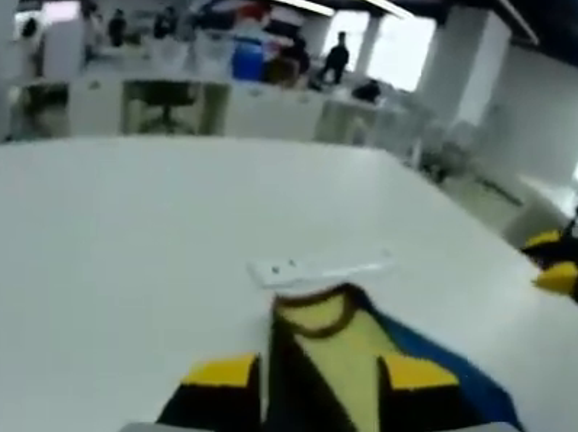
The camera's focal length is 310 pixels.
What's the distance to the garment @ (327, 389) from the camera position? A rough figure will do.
~28cm.
